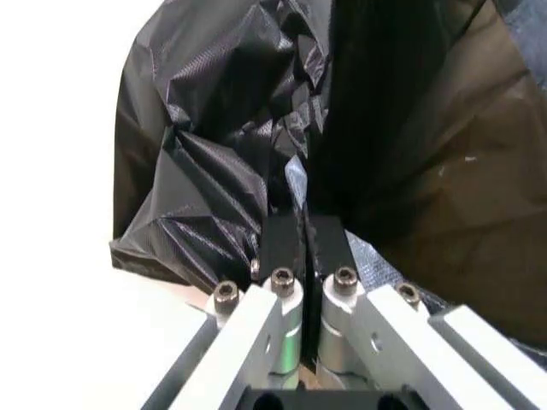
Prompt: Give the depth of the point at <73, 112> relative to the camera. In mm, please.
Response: 207

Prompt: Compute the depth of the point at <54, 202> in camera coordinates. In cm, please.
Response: 22.8

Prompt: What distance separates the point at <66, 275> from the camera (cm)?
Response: 25.7

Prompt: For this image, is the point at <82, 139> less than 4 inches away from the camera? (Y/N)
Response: N.

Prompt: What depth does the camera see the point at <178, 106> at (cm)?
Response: 12.1

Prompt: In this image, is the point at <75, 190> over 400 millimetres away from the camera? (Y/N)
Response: N.

